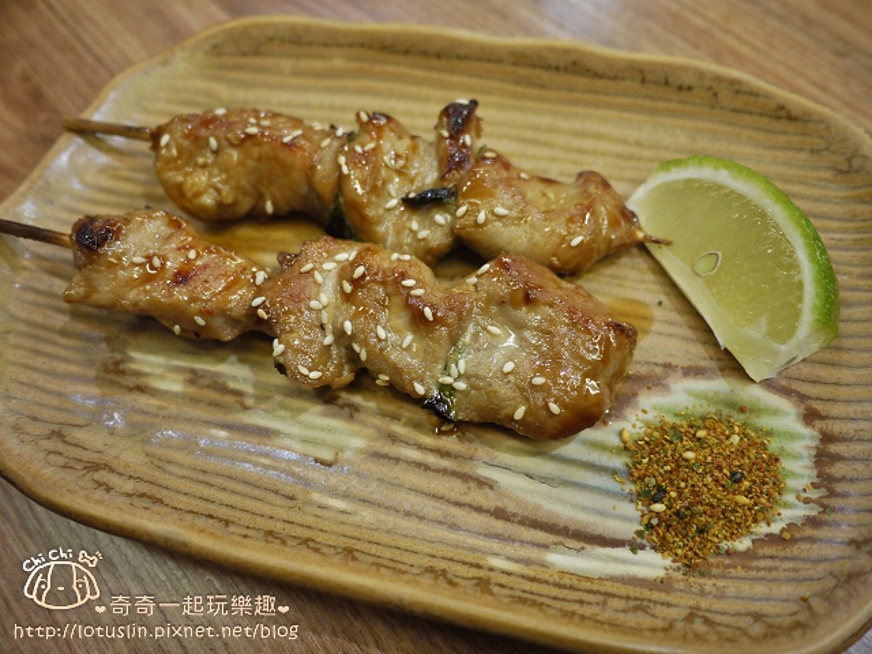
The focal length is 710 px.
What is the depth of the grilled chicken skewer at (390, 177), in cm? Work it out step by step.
Edges: (71, 130), (597, 173)
Real size ≈ 15.2 cm
Size in the image = √((597 - 71)² + (173 - 130)²) = 528 px
Distance = focal length · real size / size in the image = 710 · 15.2 / 528 = 20.4 cm
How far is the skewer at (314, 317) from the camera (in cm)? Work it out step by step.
Edges: (0, 230), (632, 357)
Real size ≈ 16.6 cm
Size in the image = √((632 - 0)² + (357 - 230)²) = 645 px
Distance = focal length · real size / size in the image = 710 · 16.6 / 645 = 18.3 cm
